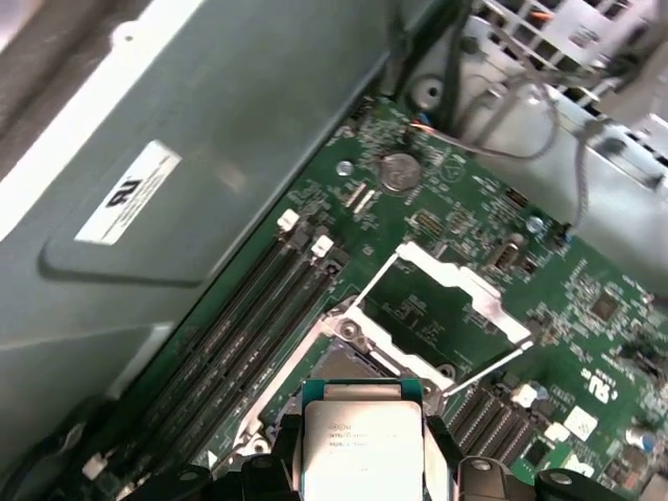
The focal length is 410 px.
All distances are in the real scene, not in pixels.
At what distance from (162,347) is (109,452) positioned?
5.3cm

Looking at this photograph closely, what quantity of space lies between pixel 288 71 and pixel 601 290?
18.4 centimetres

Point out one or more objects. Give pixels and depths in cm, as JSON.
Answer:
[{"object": "cpu cover", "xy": [463, 280], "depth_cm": 15.3}]

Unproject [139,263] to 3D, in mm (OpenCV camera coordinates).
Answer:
(-63, 3, 133)

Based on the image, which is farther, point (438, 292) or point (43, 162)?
point (438, 292)

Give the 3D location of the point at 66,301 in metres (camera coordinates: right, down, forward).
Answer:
(-0.073, 0.012, 0.111)

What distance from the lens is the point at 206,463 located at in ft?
0.659

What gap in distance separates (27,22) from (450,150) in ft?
0.615

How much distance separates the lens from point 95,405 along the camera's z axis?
0.645ft

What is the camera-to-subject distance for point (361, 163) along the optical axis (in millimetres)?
215

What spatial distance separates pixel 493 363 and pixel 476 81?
0.517ft

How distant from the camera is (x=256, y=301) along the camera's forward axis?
204 mm

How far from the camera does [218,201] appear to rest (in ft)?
0.514

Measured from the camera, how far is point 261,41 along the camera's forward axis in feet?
0.356

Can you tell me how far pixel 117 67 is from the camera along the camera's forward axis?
63mm

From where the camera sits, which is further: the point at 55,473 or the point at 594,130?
the point at 594,130

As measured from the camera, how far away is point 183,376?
0.205 meters
